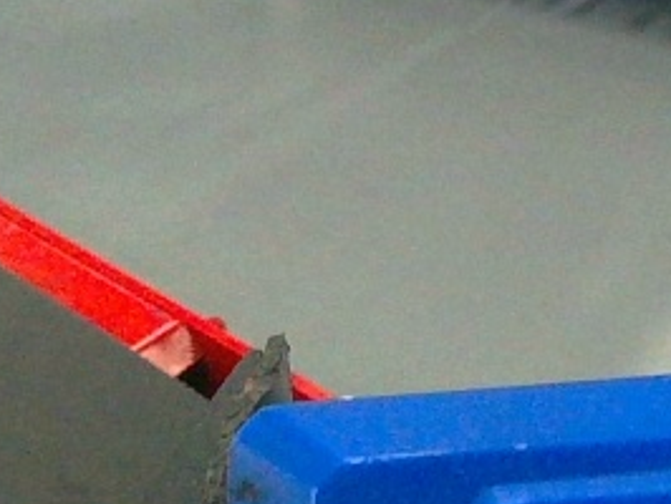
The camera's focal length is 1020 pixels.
Question: Tell me how far into the scene the point at (21, 437) sits, measured from the camera. Round it.
Answer: 18in from the camera.

Question: dist the point at (122, 311) to the point at (230, 477)? Round it.
Answer: They're about 18in apart.

Question: How much distance separates the camera from the point at (122, 311)? Round it.
Answer: Estimated at 21in.

Question: Does the point at (609, 406) appear closer to the camera than the point at (99, 356) in this picture? Write 1 for yes and 0 for no.
Answer: 1

